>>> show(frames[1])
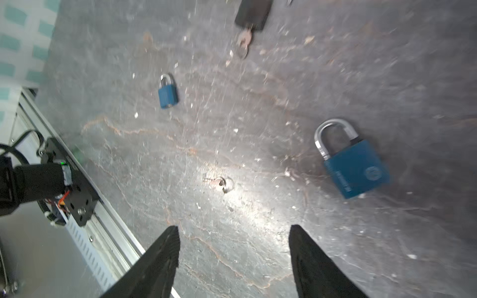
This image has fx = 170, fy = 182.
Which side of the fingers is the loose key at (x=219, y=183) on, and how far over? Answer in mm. left 16 mm
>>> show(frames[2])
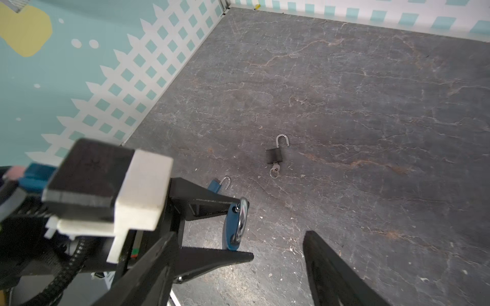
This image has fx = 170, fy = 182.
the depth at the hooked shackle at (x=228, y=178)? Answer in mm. 391 mm
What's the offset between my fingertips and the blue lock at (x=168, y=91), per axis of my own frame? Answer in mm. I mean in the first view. left 86 mm; up 44 mm; forward 169 mm
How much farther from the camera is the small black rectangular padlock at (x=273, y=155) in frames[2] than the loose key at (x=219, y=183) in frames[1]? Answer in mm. 162 mm
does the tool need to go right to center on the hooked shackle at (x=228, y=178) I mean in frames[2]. no
